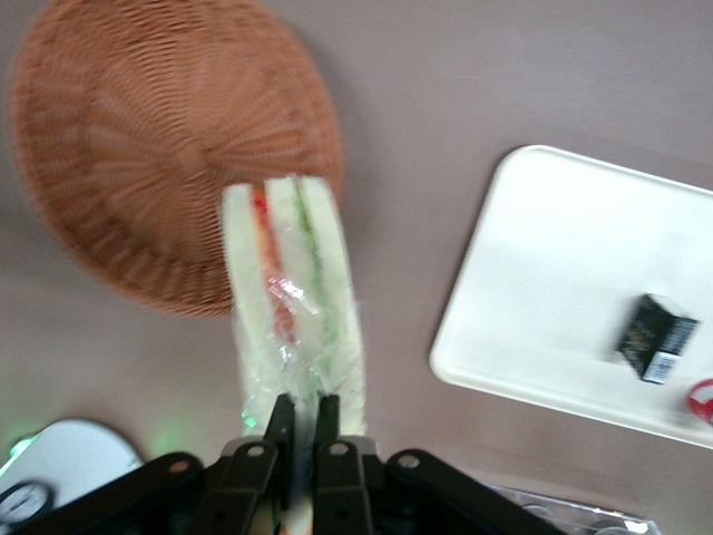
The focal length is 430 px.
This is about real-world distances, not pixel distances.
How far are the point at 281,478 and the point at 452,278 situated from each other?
1.163 feet

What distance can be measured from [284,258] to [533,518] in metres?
0.14

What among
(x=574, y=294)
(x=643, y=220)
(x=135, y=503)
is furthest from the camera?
(x=574, y=294)

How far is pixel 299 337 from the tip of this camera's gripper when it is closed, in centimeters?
3.1

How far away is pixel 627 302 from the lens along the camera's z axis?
0.45 meters

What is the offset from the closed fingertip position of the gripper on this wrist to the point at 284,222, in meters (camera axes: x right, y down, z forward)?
(-0.024, -0.077, 0.044)

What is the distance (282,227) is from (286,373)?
2.88 inches

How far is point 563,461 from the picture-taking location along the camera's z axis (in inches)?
20.84

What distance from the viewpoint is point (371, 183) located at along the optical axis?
1.382ft

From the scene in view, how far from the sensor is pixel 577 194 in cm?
40.8

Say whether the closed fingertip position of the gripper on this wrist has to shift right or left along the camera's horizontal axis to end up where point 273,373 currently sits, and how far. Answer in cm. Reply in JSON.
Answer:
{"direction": "left", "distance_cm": 2.1}

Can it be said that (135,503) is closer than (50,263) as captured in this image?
Yes

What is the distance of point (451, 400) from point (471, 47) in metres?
0.37

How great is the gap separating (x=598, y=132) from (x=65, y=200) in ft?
1.65

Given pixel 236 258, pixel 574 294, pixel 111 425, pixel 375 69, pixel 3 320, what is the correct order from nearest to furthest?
pixel 236 258, pixel 375 69, pixel 574 294, pixel 3 320, pixel 111 425

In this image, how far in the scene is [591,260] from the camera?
16.98 inches

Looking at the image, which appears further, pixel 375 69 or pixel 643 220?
pixel 643 220

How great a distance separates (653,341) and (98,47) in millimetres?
574

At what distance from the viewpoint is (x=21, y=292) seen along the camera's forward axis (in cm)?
50.1

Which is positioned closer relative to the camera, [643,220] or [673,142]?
[673,142]

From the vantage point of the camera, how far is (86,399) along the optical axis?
0.55 m

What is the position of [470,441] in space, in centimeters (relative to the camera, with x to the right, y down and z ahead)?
(13.6, 20.7, 52.9)

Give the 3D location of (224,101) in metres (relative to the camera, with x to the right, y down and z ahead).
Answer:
(-0.123, -0.156, 0.391)

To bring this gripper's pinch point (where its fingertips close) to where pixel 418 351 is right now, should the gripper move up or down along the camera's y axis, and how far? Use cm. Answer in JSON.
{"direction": "down", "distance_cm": 3.6}

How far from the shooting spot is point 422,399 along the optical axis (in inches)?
20.14

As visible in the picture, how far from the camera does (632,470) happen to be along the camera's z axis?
1.726 ft

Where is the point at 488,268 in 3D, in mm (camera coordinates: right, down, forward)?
(131, -5, 440)
